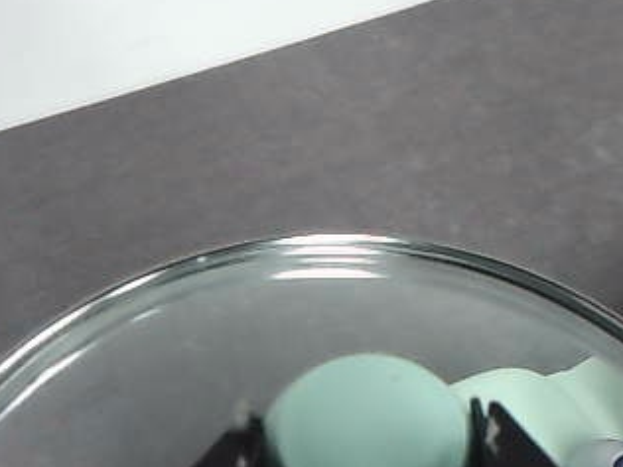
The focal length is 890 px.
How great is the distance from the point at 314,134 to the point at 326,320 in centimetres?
45.2

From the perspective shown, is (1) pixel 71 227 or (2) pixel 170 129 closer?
(1) pixel 71 227

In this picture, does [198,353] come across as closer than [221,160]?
Yes

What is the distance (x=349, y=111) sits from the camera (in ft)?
2.13

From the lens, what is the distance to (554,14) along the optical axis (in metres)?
0.72

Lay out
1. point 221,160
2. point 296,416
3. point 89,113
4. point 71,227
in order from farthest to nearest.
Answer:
point 89,113 > point 221,160 > point 71,227 > point 296,416

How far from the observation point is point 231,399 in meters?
0.18

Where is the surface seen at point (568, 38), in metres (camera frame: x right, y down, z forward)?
(0.204, -0.155, 0.697)

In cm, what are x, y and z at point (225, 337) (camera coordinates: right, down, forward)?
(-1.8, 2.2, 18.7)

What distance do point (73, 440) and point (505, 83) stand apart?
1.789ft

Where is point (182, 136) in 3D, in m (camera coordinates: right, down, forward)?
(-0.091, -0.068, 0.639)

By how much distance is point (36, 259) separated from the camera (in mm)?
564

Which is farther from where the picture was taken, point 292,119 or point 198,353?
point 292,119

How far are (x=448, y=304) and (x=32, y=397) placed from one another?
8.6 cm

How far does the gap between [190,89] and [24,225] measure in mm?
167

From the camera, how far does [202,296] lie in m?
0.19

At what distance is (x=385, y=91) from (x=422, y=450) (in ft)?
1.87

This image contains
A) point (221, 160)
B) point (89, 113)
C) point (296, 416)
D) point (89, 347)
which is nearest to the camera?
point (296, 416)

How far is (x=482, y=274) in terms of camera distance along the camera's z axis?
7.67 inches

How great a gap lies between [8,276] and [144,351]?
1.310 feet

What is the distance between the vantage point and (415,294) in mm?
195

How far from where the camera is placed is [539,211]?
568 mm

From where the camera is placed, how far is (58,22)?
0.61 metres
